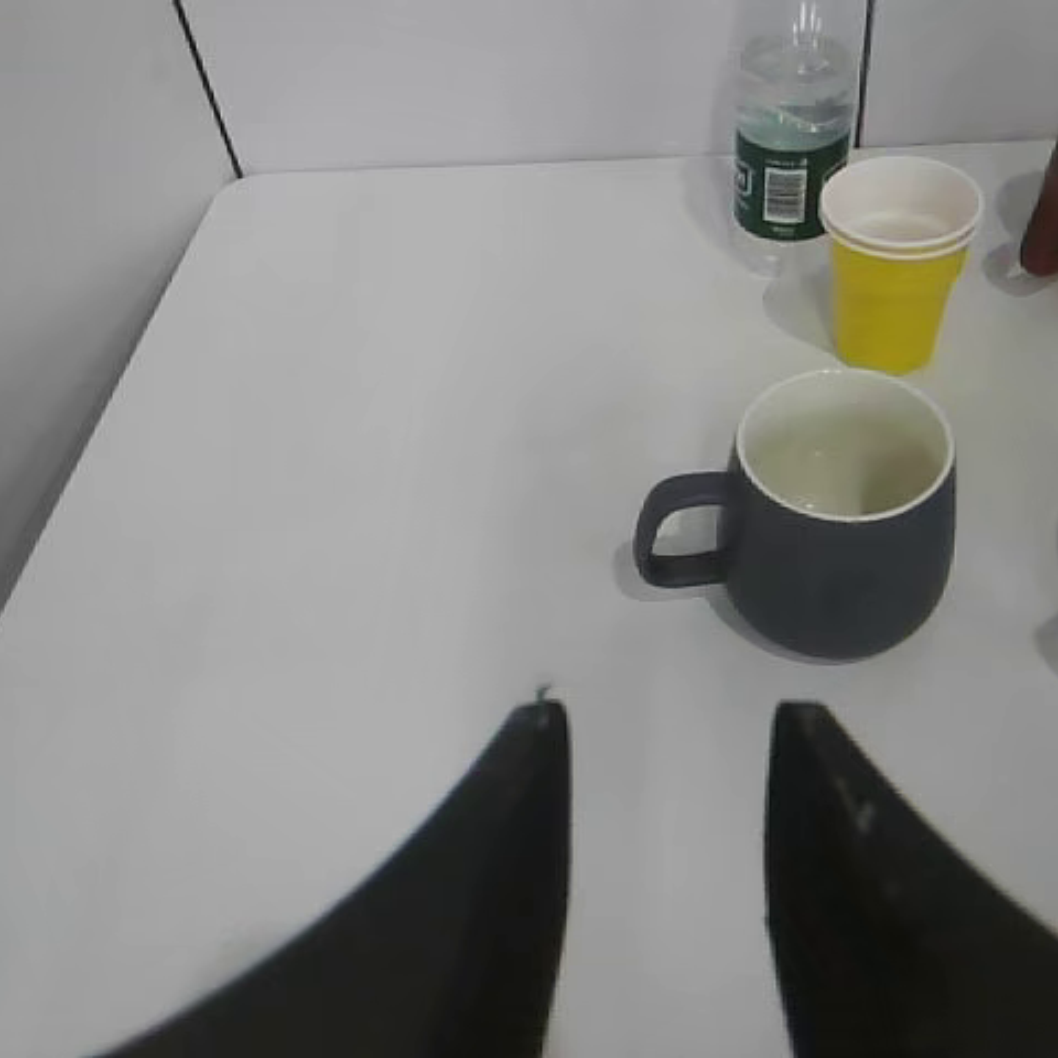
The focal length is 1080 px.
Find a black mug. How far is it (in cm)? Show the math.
Location: (838, 486)
Opposite edges: (756, 626), (876, 373)
Span in pixels = sqrt((876 - 756)^2 + (626 - 373)^2) = 280 px
Physical span ≈ 10.5 cm
Depth = focal length * physical span / span in pixels = 1080 * 10.5 / 280 = 40.5 cm
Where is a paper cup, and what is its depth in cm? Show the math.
Location: (900, 219)
Opposite edges: (834, 241), (952, 283)
Span in pixels = sqrt((952 - 834)^2 + (283 - 241)^2) = 125 px
Physical span ≈ 5.8 cm
Depth = focal length * physical span / span in pixels = 1080 * 5.8 / 125 = 50.1 cm
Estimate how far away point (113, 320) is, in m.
0.60
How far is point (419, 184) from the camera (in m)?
0.67
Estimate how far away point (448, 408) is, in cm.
52.6
